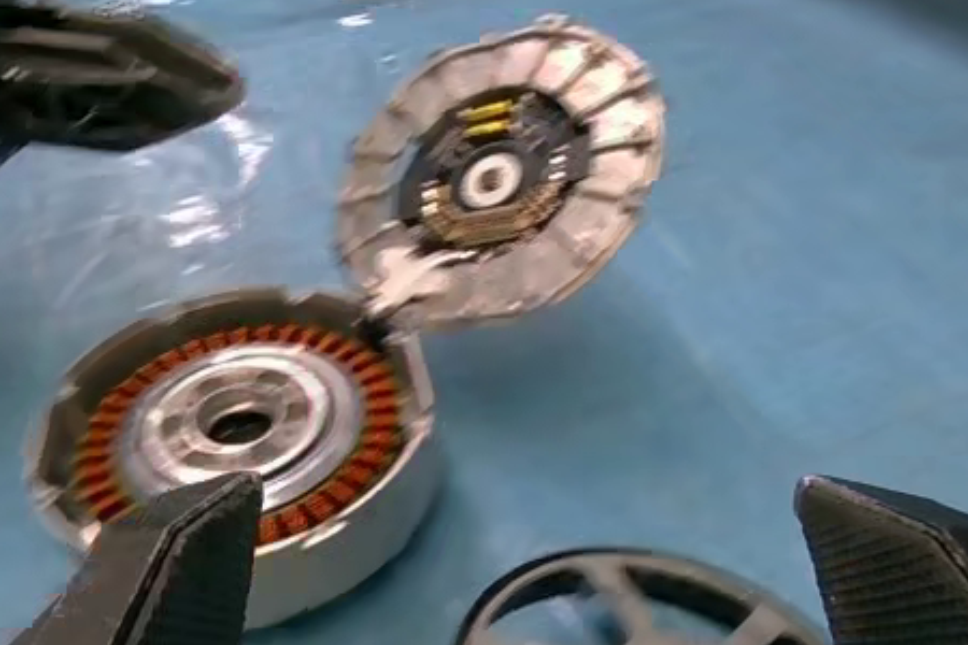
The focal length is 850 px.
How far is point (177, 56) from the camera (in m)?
0.227
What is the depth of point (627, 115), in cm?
21.1
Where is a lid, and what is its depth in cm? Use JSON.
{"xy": [504, 168], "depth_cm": 22.8}
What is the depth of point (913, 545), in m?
0.081
